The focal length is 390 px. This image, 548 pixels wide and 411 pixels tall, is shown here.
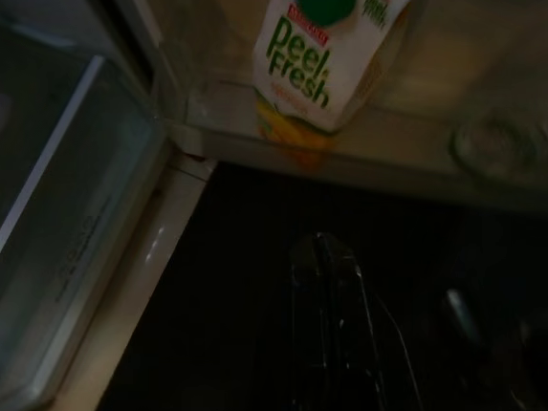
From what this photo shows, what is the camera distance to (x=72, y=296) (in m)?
0.532

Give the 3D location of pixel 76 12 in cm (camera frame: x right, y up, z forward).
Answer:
(-18.5, 18.1, 36.6)

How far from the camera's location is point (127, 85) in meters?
0.456

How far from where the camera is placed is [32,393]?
1.780 feet

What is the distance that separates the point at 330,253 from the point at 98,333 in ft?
2.273

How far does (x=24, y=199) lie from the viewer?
0.406 m

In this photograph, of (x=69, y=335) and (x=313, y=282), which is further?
(x=69, y=335)

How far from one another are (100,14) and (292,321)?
376 millimetres

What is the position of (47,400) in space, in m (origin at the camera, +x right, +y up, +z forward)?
(-0.330, -0.284, 0.581)

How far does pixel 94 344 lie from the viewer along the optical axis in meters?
0.669

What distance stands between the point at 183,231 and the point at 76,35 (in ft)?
1.206

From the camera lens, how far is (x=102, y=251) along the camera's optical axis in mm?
533

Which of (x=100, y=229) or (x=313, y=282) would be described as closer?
(x=313, y=282)

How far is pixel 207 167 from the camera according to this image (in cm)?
73.8

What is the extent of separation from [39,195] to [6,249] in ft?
0.209

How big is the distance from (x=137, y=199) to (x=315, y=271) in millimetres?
532

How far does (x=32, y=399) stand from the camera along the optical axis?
1.764 ft

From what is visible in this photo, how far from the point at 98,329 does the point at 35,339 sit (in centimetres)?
16.0

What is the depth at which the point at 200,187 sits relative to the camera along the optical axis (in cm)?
72.7

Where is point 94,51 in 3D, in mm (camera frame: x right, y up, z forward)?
(-195, 168, 425)
